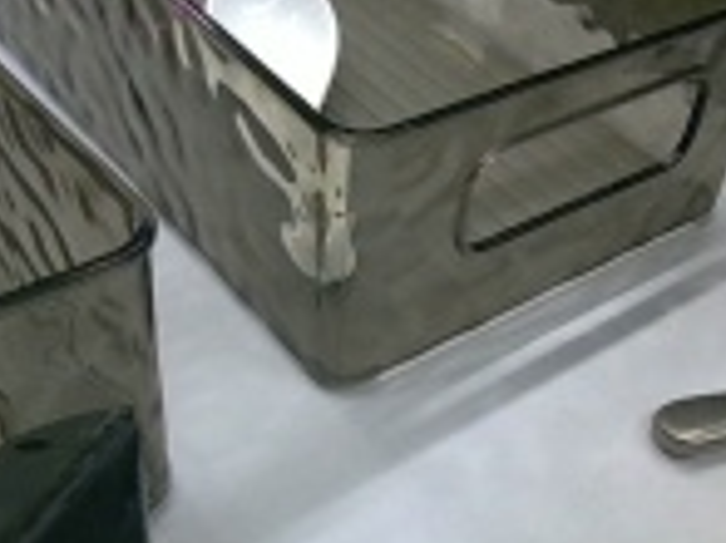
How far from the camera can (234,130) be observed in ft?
0.835

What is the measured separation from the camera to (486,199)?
0.326 m

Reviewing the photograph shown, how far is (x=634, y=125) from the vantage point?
0.356 metres

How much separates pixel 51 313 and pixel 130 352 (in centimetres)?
2.2

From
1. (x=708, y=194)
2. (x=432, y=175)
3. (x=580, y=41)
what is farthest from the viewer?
(x=580, y=41)

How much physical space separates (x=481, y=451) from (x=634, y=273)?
0.282 ft

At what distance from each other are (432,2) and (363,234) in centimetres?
20.7

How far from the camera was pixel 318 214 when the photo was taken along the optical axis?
236mm

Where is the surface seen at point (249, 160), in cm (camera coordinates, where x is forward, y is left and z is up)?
(25.4, 2.5, 2.5)

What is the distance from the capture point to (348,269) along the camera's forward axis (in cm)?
24.1

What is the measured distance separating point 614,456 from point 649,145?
135 mm

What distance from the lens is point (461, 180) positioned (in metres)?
0.243

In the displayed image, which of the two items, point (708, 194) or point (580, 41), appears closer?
point (708, 194)

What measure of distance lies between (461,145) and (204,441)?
3.60 inches

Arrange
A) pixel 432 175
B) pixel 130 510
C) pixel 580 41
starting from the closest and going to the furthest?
pixel 130 510, pixel 432 175, pixel 580 41

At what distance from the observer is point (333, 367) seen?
0.263 metres

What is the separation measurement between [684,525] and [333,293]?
9.8 centimetres

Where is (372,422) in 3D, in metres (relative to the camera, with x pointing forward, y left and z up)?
(0.262, -0.003, -0.037)

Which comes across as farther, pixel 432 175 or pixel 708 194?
pixel 708 194

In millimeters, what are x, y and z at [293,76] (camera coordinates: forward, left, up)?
(347, 20, 60)

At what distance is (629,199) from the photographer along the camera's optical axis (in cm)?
29.5

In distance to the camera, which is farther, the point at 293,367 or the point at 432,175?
the point at 293,367

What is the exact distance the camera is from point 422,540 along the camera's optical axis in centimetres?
23.6
